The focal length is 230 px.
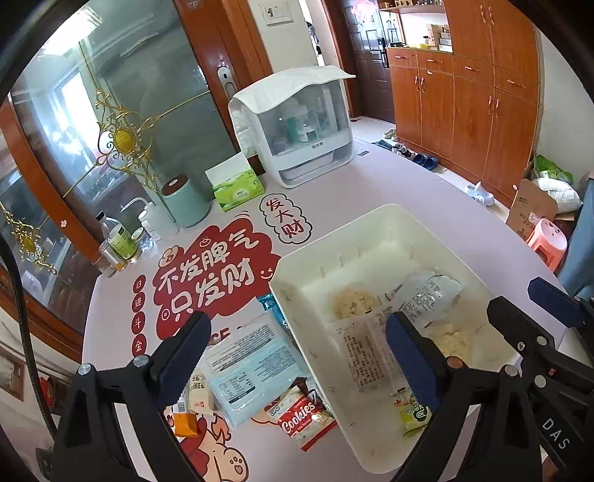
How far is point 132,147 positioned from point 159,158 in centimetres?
9.7

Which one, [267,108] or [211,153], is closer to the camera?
[267,108]

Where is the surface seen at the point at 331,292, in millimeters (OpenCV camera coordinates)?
(60, 68, 376)

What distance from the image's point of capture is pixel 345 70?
2.307 m

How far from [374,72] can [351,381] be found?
3.217 m

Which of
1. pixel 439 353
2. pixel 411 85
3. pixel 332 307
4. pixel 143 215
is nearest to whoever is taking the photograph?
pixel 439 353

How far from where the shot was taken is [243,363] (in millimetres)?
279

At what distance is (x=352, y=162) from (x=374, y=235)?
337mm

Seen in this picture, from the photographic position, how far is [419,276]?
28.8 cm

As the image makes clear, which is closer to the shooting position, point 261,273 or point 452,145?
point 261,273

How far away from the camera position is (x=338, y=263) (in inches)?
15.46

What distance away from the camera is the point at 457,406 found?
4.4 centimetres

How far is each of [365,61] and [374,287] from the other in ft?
10.393

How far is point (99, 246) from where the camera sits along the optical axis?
0.588 meters

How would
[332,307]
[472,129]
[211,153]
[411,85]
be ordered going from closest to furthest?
[332,307] < [211,153] < [472,129] < [411,85]

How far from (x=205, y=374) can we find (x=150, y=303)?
1.030ft

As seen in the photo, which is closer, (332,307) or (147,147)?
(332,307)

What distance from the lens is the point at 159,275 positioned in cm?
53.0

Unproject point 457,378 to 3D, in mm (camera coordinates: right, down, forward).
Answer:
(57, 44, 56)

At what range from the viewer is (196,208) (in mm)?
610

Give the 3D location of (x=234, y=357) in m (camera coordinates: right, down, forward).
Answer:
(-0.085, 0.146, 0.283)

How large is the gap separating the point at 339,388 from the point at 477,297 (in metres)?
0.229

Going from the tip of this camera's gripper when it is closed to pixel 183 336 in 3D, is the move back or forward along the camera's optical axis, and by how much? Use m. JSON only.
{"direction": "back", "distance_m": 0.047}

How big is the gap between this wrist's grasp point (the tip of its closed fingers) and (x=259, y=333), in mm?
202

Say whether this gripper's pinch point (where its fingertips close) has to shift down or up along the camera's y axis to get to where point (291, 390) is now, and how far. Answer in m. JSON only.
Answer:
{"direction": "down", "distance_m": 0.150}

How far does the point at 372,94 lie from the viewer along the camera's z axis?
7.966ft

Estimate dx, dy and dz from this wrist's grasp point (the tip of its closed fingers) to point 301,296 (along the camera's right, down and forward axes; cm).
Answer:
(1.0, 4.1, 25.3)
